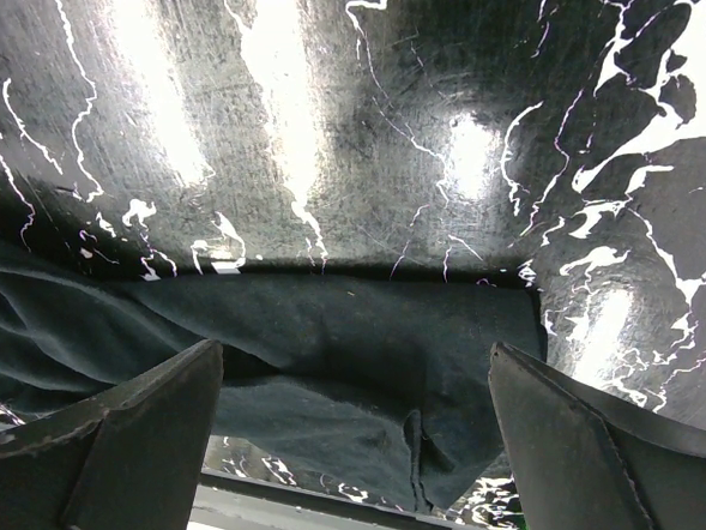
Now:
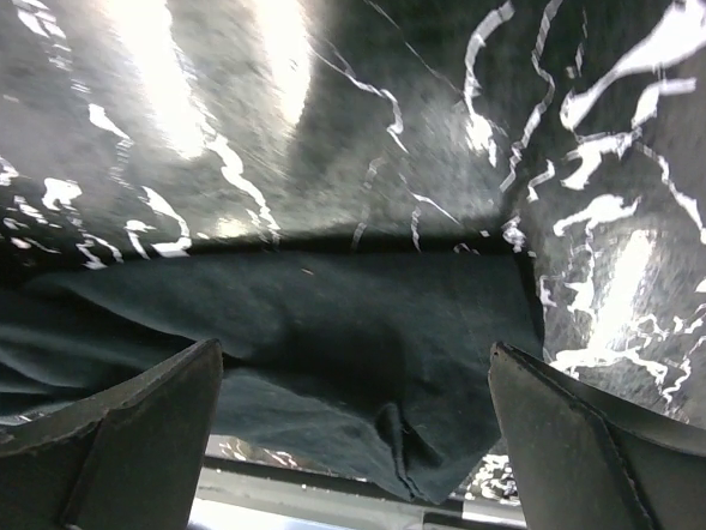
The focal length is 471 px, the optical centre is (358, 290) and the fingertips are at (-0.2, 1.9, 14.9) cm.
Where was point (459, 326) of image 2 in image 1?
[477, 346]
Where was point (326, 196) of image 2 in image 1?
[376, 231]
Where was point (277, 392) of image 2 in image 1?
[310, 399]
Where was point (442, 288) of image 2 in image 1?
[466, 312]
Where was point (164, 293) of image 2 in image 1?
[217, 305]
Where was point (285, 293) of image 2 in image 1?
[327, 311]
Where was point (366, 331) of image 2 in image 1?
[395, 348]
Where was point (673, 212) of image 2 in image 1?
[654, 263]
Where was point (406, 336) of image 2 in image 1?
[431, 353]
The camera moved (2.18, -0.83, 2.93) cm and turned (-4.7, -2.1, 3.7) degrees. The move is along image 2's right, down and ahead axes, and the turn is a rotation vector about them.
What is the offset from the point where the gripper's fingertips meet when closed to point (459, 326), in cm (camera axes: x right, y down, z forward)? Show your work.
Match in image 1: (477, 346)
Lens distortion: small
Without the rotation = (477, 346) rotated by (4.7, 2.1, -3.7) degrees = (497, 299)
Shift in x = 497 - 459 = 38 px
Pixels from centre = 497 - 358 = 139 px
Depth = (focal length × move right - pixels from centre × move ahead) / shift = (471 × 2.18 - 139 × 2.93) / 38 = (1026.78 - 407.27) / 38 = 619.51 / 38 = 16.3 cm
Right of the camera = (x - centre x) × depth / focal length = (459 - 358) × 16.3 / 471 = 3.5 cm
Down from the camera = (y - centre y) × depth / focal length = (326 - 290) × 16.3 / 471 = 1.2 cm
Offset = (right, down, depth) - fingertips = (3.5, 1.2, 16.3) - (-0.2, 1.9, 14.9) = (3.7, -0.7, 1.4) cm
Would closing now pinch that exact spot? maybe
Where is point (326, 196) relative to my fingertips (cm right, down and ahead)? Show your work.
Match in image 1: (376, 231)
Lens distortion: small
Without the rotation = (376, 231) rotated by (4.7, 2.1, -3.7) degrees = (389, 190)
Shift in x = 389 - 326 = 63 px
Pixels from centre = 389 - 358 = 31 px
Depth = (focal length × move right - pixels from centre × move ahead) / shift = (471 × 2.18 - 31 × 2.93) / 63 = (1026.78 - 90.83) / 63 = 935.95 / 63 = 14.9 cm
Right of the camera = (x - centre x) × depth / focal length = (326 - 358) × 14.9 / 471 = -1.0 cm
Down from the camera = (y - centre y) × depth / focal length = (196 - 290) × 14.9 / 471 = -3.0 cm
Offset = (right, down, depth) - fingertips = (-1.0, -3.0, 14.9) - (-0.2, 1.9, 14.9) = (-0.8, -4.9, 0.0) cm
Would closing now pinch that exact spot? no
